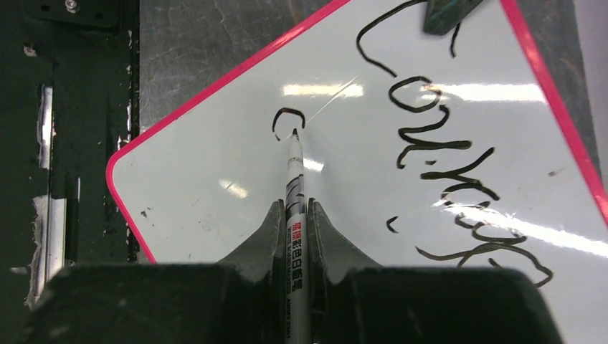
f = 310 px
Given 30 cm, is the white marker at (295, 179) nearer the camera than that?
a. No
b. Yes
b
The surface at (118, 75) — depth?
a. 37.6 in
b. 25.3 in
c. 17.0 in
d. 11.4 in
d
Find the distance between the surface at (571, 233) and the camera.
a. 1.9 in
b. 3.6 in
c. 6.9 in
c
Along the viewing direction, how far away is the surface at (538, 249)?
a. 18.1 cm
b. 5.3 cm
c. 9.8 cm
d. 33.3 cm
a
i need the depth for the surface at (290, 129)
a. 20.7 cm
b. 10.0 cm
a
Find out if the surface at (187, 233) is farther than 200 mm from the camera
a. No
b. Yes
b
